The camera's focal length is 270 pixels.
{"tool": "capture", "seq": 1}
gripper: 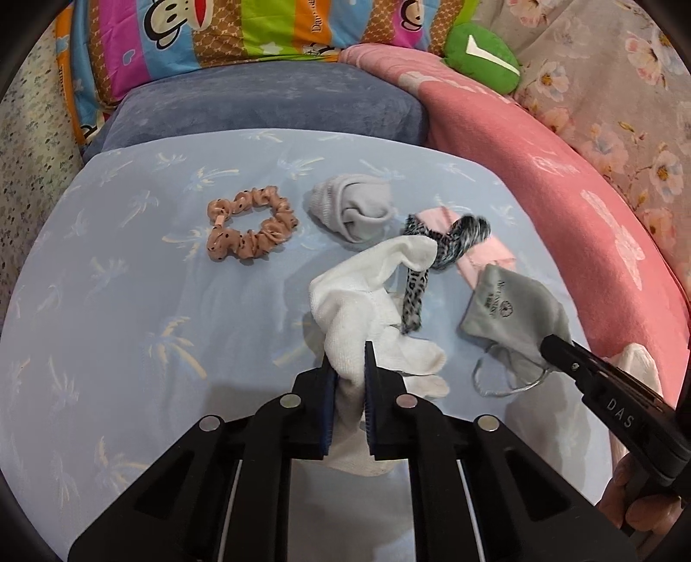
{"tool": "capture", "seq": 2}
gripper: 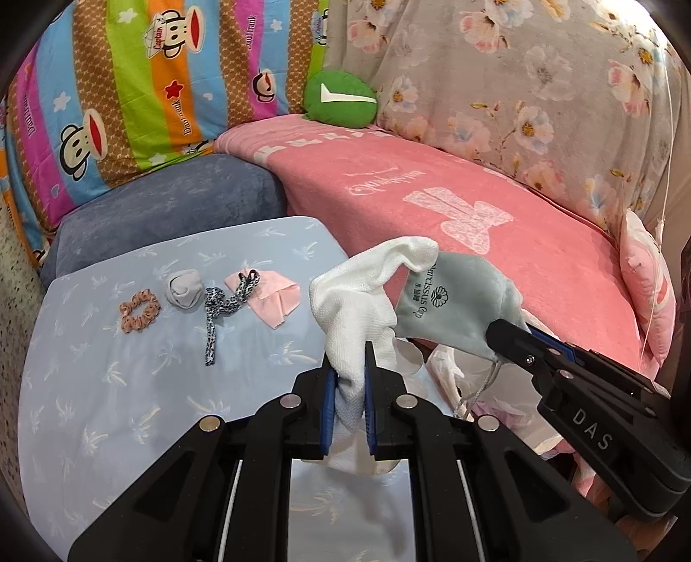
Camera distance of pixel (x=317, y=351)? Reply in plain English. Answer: The z-distance from the camera to pixel (x=317, y=351) is 312 millimeters.
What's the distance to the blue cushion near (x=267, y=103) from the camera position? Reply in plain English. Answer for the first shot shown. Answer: The camera depth at the blue cushion near (x=267, y=103) is 376 millimeters.
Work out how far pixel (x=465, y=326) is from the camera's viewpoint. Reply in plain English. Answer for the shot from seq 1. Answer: Pixel (x=465, y=326) is at a depth of 183 millimeters.
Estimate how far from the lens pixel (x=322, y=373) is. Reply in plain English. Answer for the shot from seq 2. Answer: In camera coordinates, pixel (x=322, y=373) has a depth of 93 millimeters.
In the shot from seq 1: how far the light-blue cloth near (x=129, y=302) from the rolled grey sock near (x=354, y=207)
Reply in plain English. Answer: The light-blue cloth near (x=129, y=302) and the rolled grey sock near (x=354, y=207) sit about 179 millimeters from each other.
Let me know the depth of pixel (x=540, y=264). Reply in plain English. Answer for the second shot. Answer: Pixel (x=540, y=264) is at a depth of 452 millimeters.
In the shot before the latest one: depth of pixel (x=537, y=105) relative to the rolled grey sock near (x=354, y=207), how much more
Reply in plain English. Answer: The additional distance from the camera to pixel (x=537, y=105), beyond the rolled grey sock near (x=354, y=207), is 521 millimeters.
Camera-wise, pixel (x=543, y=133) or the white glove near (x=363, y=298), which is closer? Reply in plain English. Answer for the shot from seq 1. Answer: Of pixel (x=543, y=133) and the white glove near (x=363, y=298), the one in front from the camera's view is the white glove near (x=363, y=298).
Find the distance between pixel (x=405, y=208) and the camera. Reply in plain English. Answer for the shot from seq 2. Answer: The z-distance from the camera to pixel (x=405, y=208) is 508 millimeters.
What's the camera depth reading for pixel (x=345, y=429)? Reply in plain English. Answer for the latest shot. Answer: Looking through the camera, pixel (x=345, y=429) is about 104 millimeters away.
